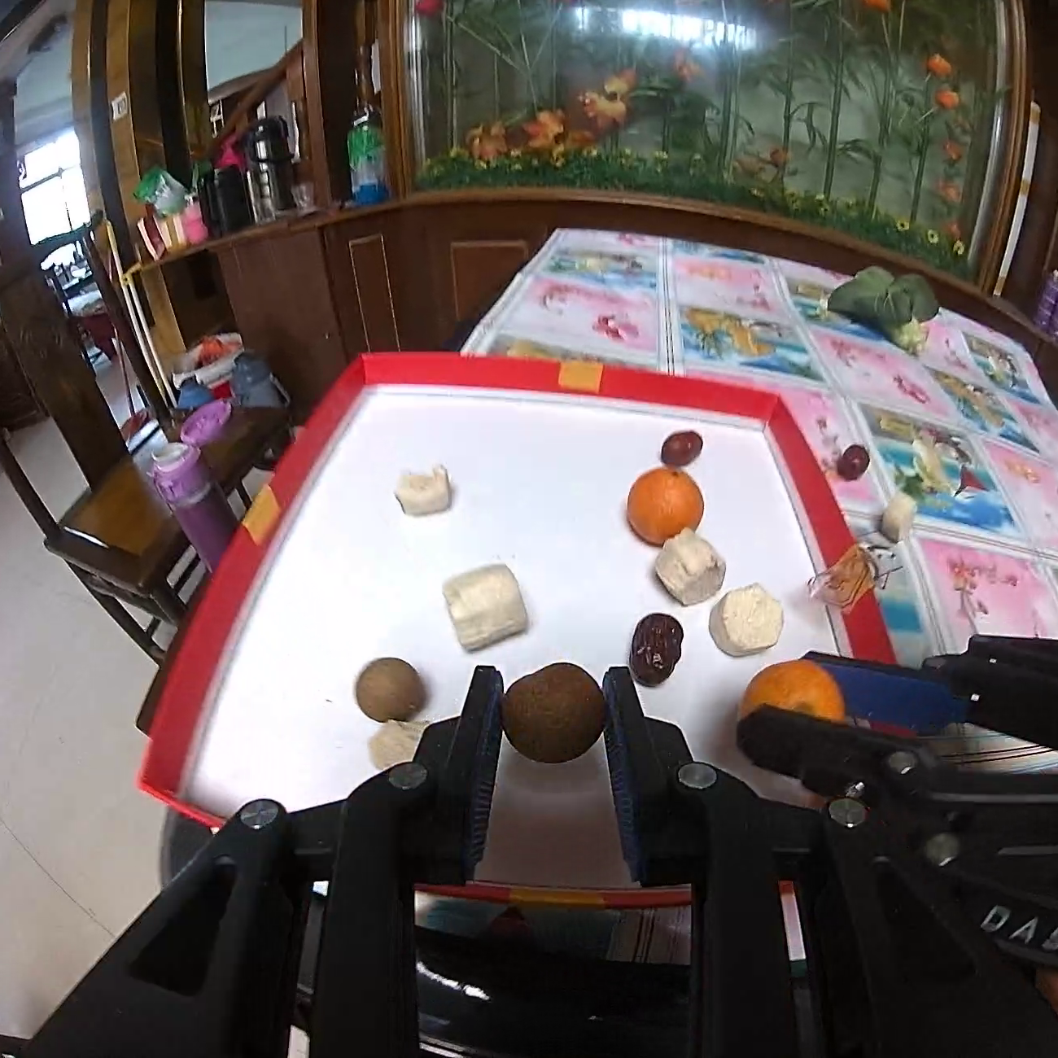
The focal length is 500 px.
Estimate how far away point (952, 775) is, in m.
0.076
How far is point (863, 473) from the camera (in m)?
0.270
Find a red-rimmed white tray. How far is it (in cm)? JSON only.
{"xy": [329, 582], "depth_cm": 19.7}
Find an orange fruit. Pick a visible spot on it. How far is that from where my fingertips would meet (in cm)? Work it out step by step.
Where the fingertips would meet: at (551, 681), depth ~ 13.1 cm
Orange fruit: at (663, 504), depth ~ 20.2 cm
Forward = object depth - fingertip depth = 20.2 - 13.1 = 7.1 cm
Right of the fingertips ~ 4.6 cm
Down from the fingertips ~ -5.3 cm
Straight-line distance = sqrt(forward**2 + right**2 + down**2) = sqrt(7.1**2 + 4.6**2 + (-5.3)**2) = 10.0 cm
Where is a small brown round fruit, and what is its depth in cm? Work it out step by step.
Position in the image: (550, 706)
Edge pixels: (508, 737), (601, 692)
Apparent size = sqrt((601 - 508)**2 + (737 - 692)**2) = 103 px
Real size ~ 2.4 cm
Distance = focal length * real size / apparent size = 500 * 2.4 / 103 = 11.7 cm
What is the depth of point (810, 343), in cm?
41.0
